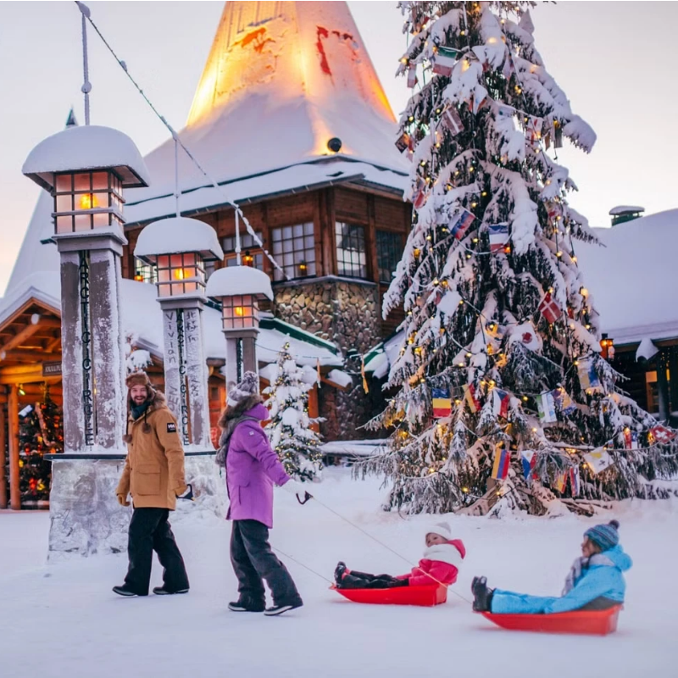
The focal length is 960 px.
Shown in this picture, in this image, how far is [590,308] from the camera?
12203 mm

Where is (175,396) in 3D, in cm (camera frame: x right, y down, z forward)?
(-240, 84, 1404)

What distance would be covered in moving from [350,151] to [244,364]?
394 inches

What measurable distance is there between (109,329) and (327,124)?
17.6 meters

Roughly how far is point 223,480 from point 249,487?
936cm

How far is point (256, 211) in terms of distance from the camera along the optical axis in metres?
25.4

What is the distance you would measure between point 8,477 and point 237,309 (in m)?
5.38

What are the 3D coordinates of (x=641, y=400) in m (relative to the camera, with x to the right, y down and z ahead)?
(7.05, 1.43, 22.31)

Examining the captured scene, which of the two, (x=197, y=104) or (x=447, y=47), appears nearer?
(x=447, y=47)

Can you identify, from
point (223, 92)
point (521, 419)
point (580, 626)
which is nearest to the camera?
point (580, 626)

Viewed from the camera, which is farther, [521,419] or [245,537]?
[521,419]

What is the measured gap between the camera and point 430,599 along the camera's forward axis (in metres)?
6.22

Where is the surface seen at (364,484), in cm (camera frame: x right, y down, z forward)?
(52, 292, 1923)

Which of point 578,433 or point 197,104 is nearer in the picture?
point 578,433

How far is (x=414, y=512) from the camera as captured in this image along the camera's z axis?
1158cm

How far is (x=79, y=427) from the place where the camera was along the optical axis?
9453mm

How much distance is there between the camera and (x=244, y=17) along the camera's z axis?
2873 cm

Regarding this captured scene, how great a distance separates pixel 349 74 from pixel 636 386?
12.8 metres

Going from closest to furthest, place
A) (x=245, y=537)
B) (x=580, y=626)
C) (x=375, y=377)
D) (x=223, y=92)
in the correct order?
(x=580, y=626)
(x=245, y=537)
(x=375, y=377)
(x=223, y=92)

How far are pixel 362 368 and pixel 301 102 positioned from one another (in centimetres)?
837

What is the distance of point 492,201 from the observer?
11.8 meters

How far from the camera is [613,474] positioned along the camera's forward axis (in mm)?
11383

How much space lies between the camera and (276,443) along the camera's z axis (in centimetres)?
1908
